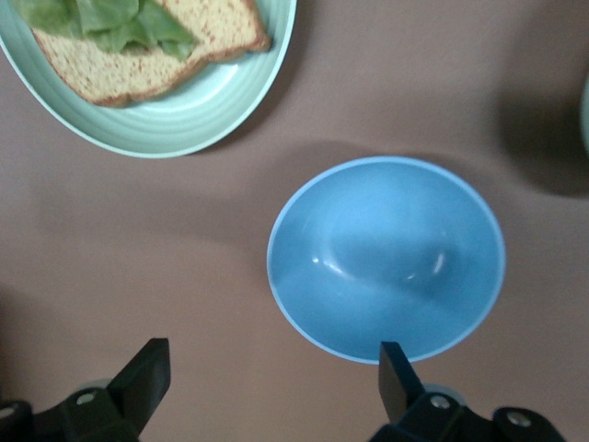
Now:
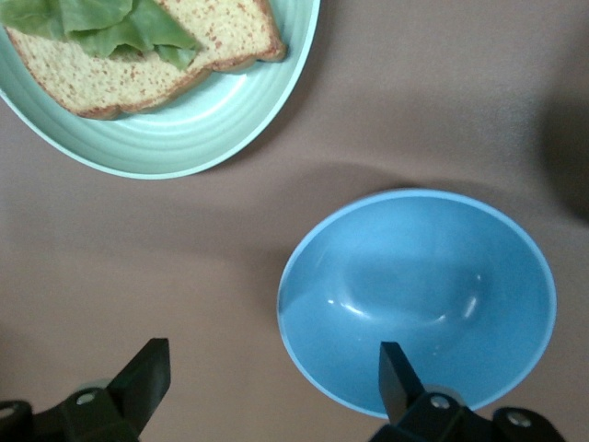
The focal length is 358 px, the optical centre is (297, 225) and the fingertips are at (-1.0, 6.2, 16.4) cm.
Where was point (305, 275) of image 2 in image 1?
[291, 237]
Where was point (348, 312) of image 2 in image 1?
[331, 271]
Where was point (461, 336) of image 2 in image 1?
[430, 291]
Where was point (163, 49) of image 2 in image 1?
[165, 44]
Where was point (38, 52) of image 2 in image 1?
[59, 49]
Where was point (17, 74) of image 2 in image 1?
[41, 69]
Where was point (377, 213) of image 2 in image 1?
[354, 179]
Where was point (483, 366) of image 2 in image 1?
[446, 314]
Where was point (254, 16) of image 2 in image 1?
[242, 13]
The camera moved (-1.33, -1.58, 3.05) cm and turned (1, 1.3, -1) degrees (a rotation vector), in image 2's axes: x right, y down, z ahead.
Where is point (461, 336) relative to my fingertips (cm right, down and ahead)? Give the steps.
Match in image 1: (430, 291)
Lens distortion: small
Without the rotation = (430, 291) rotated by (-1, -1.3, 1) degrees = (420, 299)
Parallax in x = 420 - 461 = -41 px
Pixels from centre = 420 - 297 = 123 px
Depth = (focal length · move right - pixels from centre · move ahead) / parallax = (358 · (-1.33) - 123 · 3.05) / (-41) = (-476.14 - 375.15) / (-41) = -851.29 / (-41) = 20.8 cm
Right of the camera = (x - centre x) · depth / focal length = (461 - 297) · 20.8 / 358 = 9.5 cm
Down from the camera = (y - centre y) · depth / focal length = (336 - 225) · 20.8 / 358 = 6.4 cm
From the fingertips = (right, down, depth) - fingertips = (9.5, 6.4, 20.8) - (-1.0, 6.2, 16.4) = (10.5, 0.2, 4.4) cm
Between the fingers? no
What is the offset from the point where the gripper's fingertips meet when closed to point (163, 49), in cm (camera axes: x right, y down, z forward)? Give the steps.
Match in image 1: (165, 44)
Lens distortion: small
Without the rotation = (165, 44) rotated by (-1, -1.3, 1) degrees = (160, 48)
Parallax in x = 160 - 163 = -3 px, too small to triangulate
Estimated depth ≈ 17.8 cm
Right of the camera = (x - centre x) · depth / focal length = (163 - 297) · 17.8 / 358 = -6.7 cm
Down from the camera = (y - centre y) · depth / focal length = (49 - 225) · 17.8 / 358 = -8.8 cm
From the fingertips = (right, down, depth) - fingertips = (-6.7, -8.8, 17.8) - (-1.0, 6.2, 16.4) = (-5.7, -15.0, 1.4) cm
Between the fingers? no
